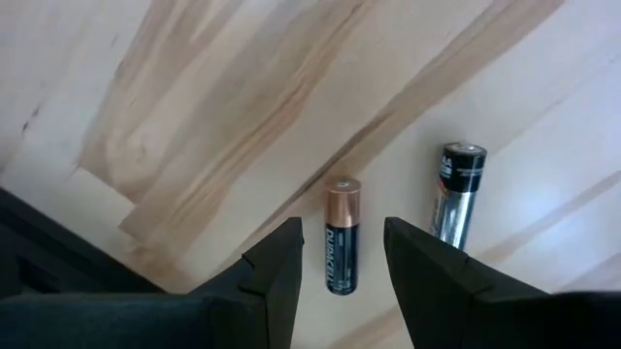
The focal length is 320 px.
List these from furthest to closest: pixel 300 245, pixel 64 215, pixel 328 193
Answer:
pixel 64 215
pixel 328 193
pixel 300 245

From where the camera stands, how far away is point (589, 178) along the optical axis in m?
0.119

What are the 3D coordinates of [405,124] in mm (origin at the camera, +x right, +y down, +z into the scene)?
(33, -19, 114)

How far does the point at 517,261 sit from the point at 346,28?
12.2 cm

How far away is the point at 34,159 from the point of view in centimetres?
12.6

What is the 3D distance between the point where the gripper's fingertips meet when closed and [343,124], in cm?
3.9

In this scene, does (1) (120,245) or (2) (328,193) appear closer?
(2) (328,193)

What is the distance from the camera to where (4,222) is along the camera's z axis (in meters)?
0.115

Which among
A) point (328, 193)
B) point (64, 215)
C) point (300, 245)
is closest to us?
point (300, 245)

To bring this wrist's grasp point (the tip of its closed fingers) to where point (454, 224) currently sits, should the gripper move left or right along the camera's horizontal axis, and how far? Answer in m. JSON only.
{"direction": "right", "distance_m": 0.042}

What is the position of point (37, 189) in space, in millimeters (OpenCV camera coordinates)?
(-118, 5, 133)

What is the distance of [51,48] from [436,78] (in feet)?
0.436

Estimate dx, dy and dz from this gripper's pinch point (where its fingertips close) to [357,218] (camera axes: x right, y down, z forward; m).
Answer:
(0.007, -0.003, 0.012)

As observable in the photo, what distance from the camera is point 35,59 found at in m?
0.110

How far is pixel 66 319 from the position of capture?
1.38 inches

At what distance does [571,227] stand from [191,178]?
158 mm

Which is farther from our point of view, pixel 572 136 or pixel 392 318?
pixel 392 318

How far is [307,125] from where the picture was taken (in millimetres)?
116

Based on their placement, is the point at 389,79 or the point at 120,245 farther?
the point at 120,245

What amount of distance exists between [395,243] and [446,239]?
4.1 centimetres

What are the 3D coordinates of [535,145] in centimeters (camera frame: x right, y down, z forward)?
(8.2, -1.2, 11.5)

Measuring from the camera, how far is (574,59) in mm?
101

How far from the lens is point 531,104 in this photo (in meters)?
0.108

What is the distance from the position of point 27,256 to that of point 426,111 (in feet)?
0.521

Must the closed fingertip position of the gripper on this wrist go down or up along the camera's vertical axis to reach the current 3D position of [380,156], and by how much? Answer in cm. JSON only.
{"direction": "up", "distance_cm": 2.7}

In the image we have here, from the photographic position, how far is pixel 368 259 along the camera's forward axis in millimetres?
141

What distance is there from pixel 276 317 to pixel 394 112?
0.078 metres
